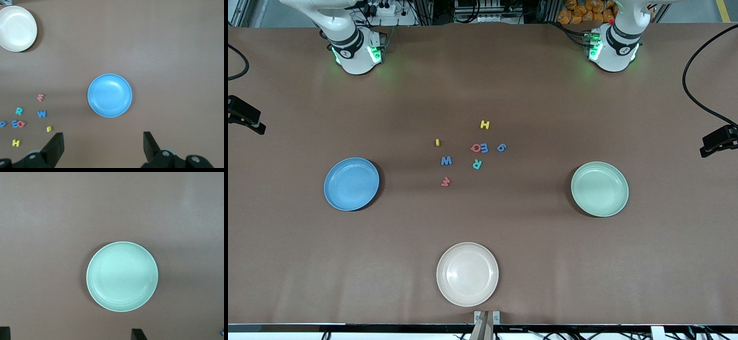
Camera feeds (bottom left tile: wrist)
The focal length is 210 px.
To center on the mint plate at 122,277, the arm must translate right.
To be level with the mint plate at 122,277, the gripper must still advance 42 cm.
